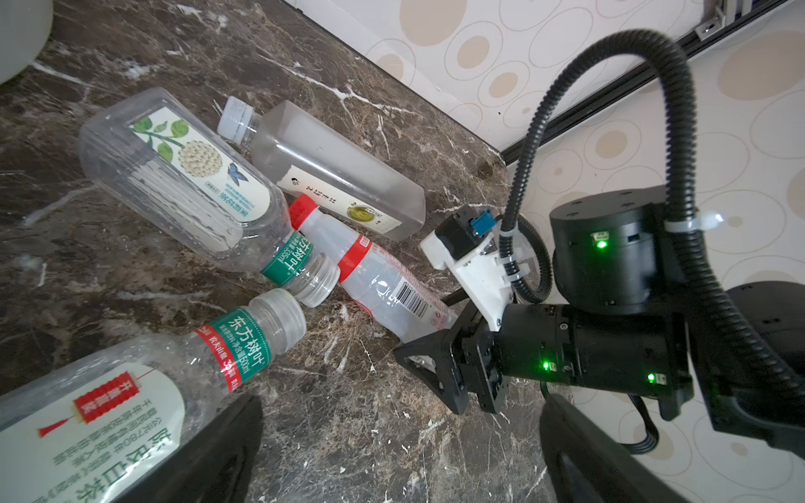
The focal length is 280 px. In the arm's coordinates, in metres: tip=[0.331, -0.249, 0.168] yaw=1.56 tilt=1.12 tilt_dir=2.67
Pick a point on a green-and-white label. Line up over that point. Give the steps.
Green-and-white label: pixel (283, 269)
Going straight down, the gripper lands at: (243, 411)
Offset right in the image: about -0.005 m, after correcting for the viewing angle (in raw pixels, the point is right of the landing spot)
Offset up in the image: about 0.085 m
Image right, in the arm's axes = (cos(yaw), sin(yaw)) = (cos(1.56), sin(1.56)) = (0.011, 1.000)
Image up, in the arm's axes = (-sin(yaw), cos(yaw)) = (-1.000, 0.011)
Move = offset right * image right + offset up * image up = -0.005 * (0.011, 1.000) + 0.085 * (-1.000, 0.011) = (-0.085, -0.004) m
Goal = tip + move = (0.331, -0.249) + (-0.085, -0.004) = (0.246, -0.253) m
Length of the move = sqrt((-0.085)^2 + (-0.004)^2) = 0.085 m
Lined up already (within 0.02 m)? 0.085 >= 0.02, so no
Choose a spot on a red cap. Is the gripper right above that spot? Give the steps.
Red cap: pixel (303, 206)
Going straight down, the gripper lands at: (243, 411)
Offset right in the image: about 0.004 m
Offset up in the image: about 0.146 m
Image right, in the arm's axes = (cos(yaw), sin(yaw)) = (cos(1.56), sin(1.56)) = (0.011, 1.000)
Image up, in the arm's axes = (-sin(yaw), cos(yaw)) = (-1.000, 0.011)
Move = offset right * image right + offset up * image up = 0.004 * (0.011, 1.000) + 0.146 * (-1.000, 0.011) = (-0.146, 0.006) m
Goal = tip + move = (0.331, -0.249) + (-0.146, 0.006) = (0.185, -0.243) m
Length of the move = sqrt((-0.146)^2 + 0.006^2) = 0.146 m
Lined up (within 0.02 m)? 0.146 >= 0.02, so no
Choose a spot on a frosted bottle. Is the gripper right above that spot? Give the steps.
Frosted bottle: pixel (306, 158)
Going straight down, the gripper lands at: (243, 411)
Offset right in the image: about -0.009 m, after correcting for the viewing angle (in raw pixels, the point is right of the landing spot)
Offset up in the image: about 0.172 m
Image right, in the arm's axes = (cos(yaw), sin(yaw)) = (cos(1.56), sin(1.56)) = (0.011, 1.000)
Image up, in the arm's axes = (-sin(yaw), cos(yaw)) = (-1.000, 0.011)
Move = offset right * image right + offset up * image up = -0.009 * (0.011, 1.000) + 0.172 * (-1.000, 0.011) = (-0.172, -0.007) m
Goal = tip + move = (0.331, -0.249) + (-0.172, -0.007) = (0.159, -0.256) m
Length of the move = sqrt((-0.172)^2 + (-0.007)^2) = 0.172 m
Lined up (within 0.02 m)? 0.172 >= 0.02, so no
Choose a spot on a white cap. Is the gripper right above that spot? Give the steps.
White cap: pixel (275, 301)
Going straight down, the gripper lands at: (243, 411)
Offset right in the image: about -0.009 m, after correcting for the viewing angle (in raw pixels, the point is right of the landing spot)
Offset up in the image: about 0.061 m
Image right, in the arm's axes = (cos(yaw), sin(yaw)) = (cos(1.56), sin(1.56)) = (0.011, 1.000)
Image up, in the arm's axes = (-sin(yaw), cos(yaw)) = (-1.000, 0.011)
Move = offset right * image right + offset up * image up = -0.009 * (0.011, 1.000) + 0.061 * (-1.000, 0.011) = (-0.061, -0.008) m
Goal = tip + move = (0.331, -0.249) + (-0.061, -0.008) = (0.270, -0.257) m
Length of the move = sqrt((-0.061)^2 + (-0.008)^2) = 0.062 m
Lined up (within 0.02 m)? 0.062 >= 0.02, so no
